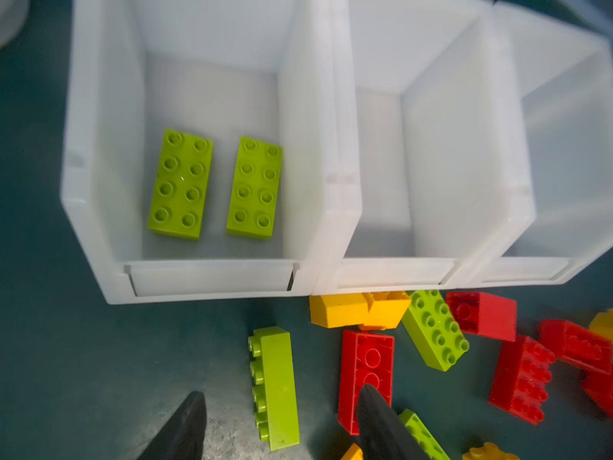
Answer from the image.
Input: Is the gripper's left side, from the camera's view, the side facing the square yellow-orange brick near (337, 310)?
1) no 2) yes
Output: 1)
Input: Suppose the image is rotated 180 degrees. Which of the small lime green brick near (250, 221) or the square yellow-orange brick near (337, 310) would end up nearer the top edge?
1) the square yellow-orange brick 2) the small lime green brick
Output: 1)
